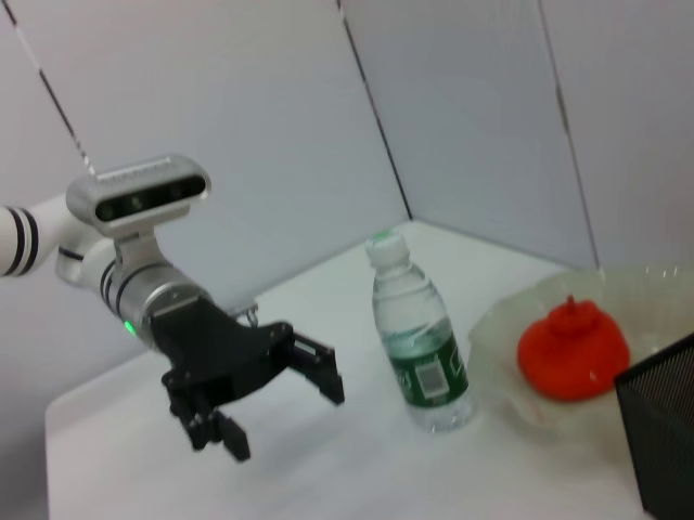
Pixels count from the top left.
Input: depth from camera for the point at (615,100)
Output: Roughly 576 mm.
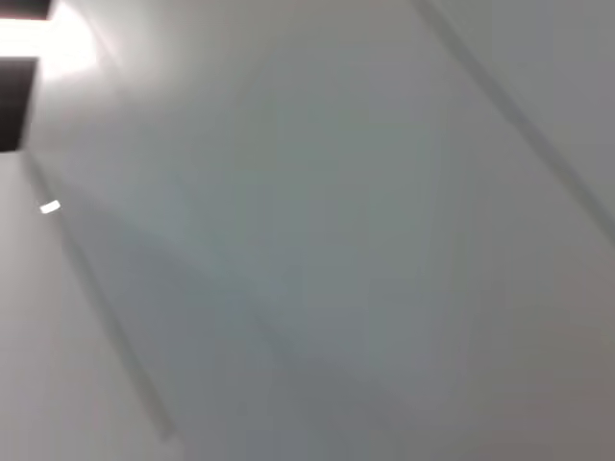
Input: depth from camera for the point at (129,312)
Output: Roughly 941 mm.
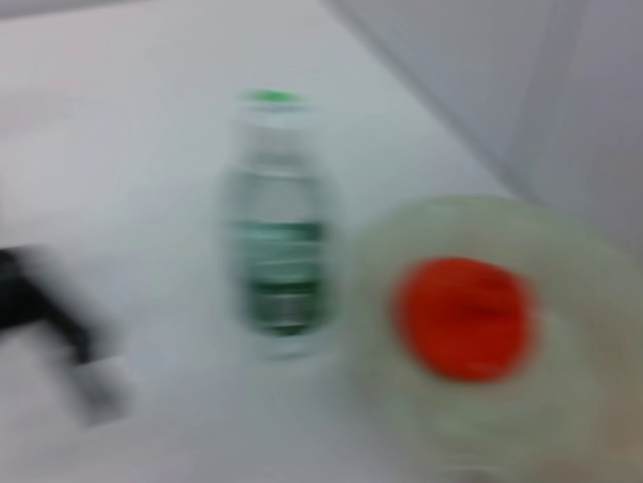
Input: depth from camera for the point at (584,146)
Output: Roughly 413 mm.
